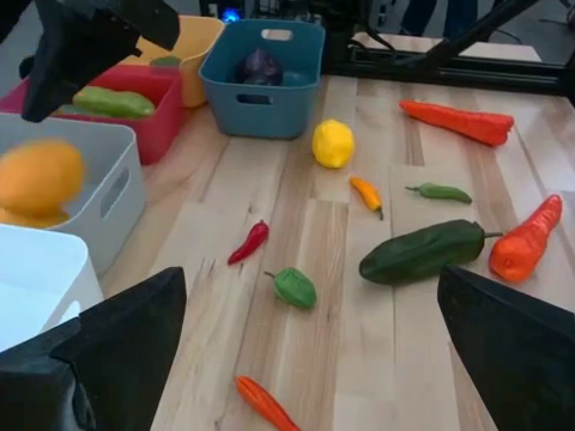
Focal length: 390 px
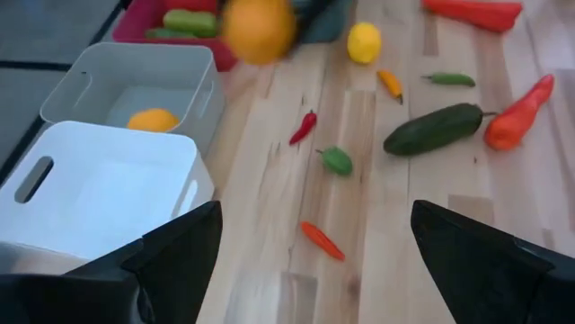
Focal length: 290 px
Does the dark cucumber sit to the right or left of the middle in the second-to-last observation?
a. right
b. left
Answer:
a
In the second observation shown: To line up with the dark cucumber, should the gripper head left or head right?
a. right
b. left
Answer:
a
